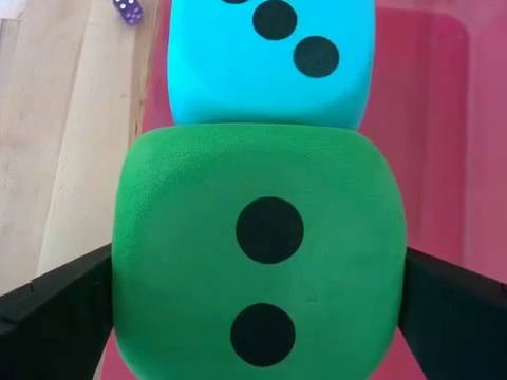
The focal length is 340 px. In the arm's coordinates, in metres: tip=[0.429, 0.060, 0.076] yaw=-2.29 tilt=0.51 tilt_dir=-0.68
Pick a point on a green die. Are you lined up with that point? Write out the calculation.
Green die: pixel (259, 253)
Spot straight below the gripper: (254, 252)
Gap right in the picture: about 0.000 m
Gap up in the picture: about 0.000 m
Picture right, in the arm's axes = (cos(yaw), sin(yaw)) = (cos(-2.29), sin(-2.29)) = (-0.659, -0.752)
Picture up, in the arm's axes = (-sin(yaw), cos(yaw)) = (0.752, -0.659)
Move = gap right * picture right + gap up * picture up = 0.000 * (-0.659, -0.752) + 0.000 * (0.752, -0.659) = (0.000, 0.000) m
Goal = tip + move = (0.429, 0.060) + (0.000, 0.000) = (0.429, 0.060) m
Distance to move = sqrt(0.000^2 + 0.000^2) = 0.000 m
Lined up (within 0.02 m)? 0.000 < 0.02, so yes
